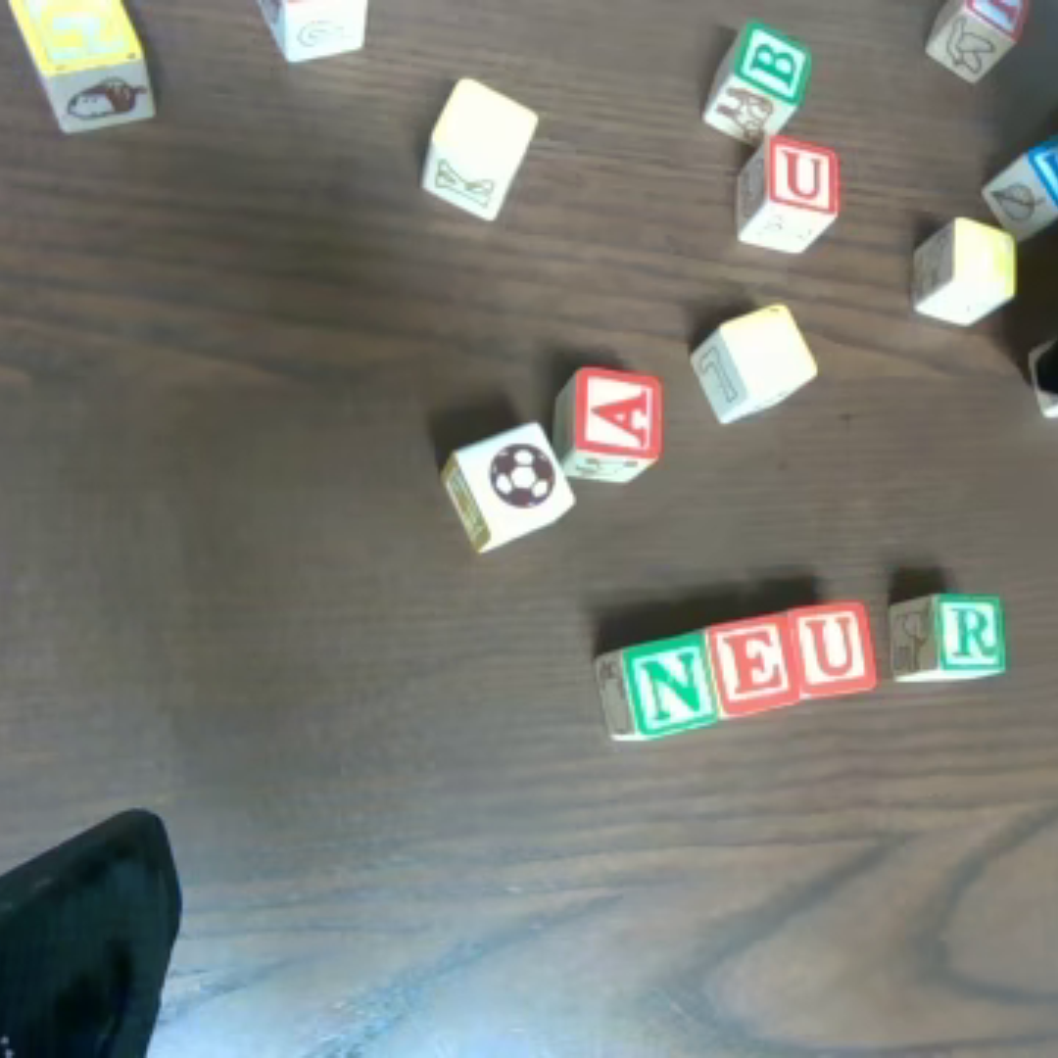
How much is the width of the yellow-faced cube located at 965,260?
4.1 cm
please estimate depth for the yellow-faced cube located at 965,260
38.4 cm
